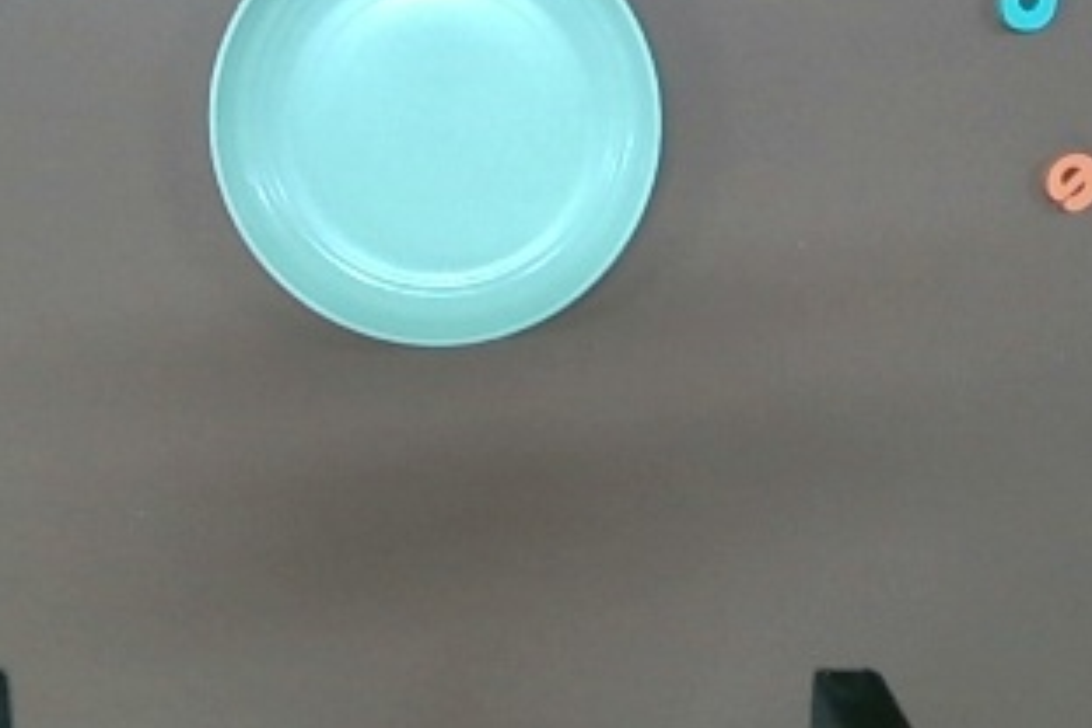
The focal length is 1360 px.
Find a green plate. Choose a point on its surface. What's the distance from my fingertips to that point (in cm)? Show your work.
Where the fingertips would meet: pixel (415, 699), depth ≈ 16.4 cm
Green plate: pixel (432, 85), depth ≈ 60.6 cm
Ahead = object depth − fingertip depth = 60.6 − 16.4 = 44.2 cm
Right of the fingertips ≈ -2.0 cm
Down from the fingertips ≈ -10.7 cm
Total distance = √(ahead² + right² + down²) = √(44.2² + (-2.0)² + (-10.7)²) = 45.5 cm
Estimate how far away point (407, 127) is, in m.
0.609
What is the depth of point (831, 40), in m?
0.612
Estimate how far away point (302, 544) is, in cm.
64.7
